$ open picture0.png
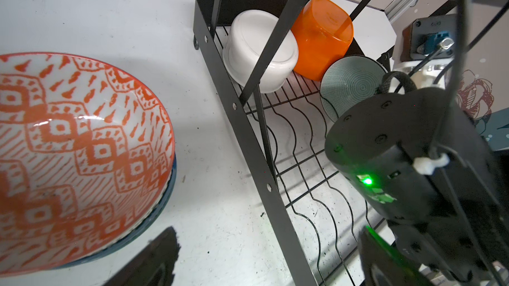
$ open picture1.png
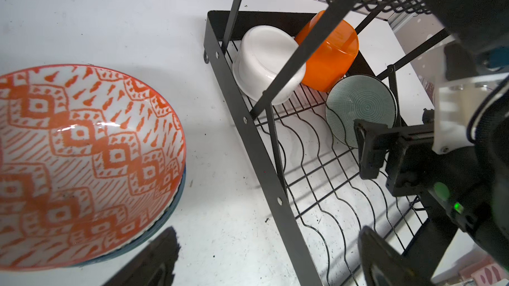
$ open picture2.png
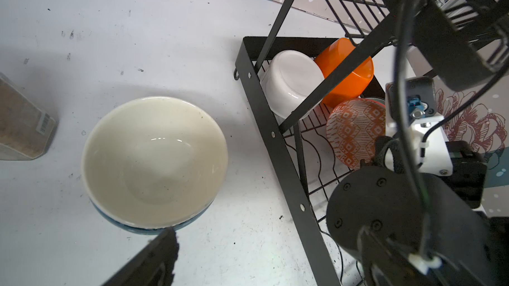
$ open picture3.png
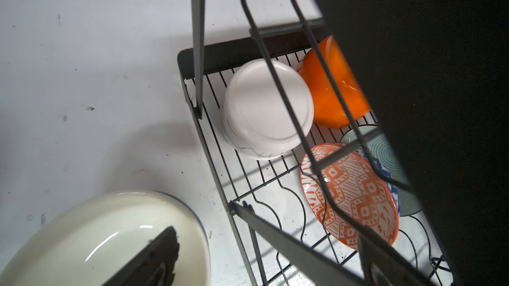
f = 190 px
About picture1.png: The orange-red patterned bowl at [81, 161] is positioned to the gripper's left.
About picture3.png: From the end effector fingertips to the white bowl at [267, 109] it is 5 inches.
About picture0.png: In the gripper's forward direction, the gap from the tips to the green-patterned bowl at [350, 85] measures 9 inches.
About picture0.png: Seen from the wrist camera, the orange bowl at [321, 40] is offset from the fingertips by 3 inches right.
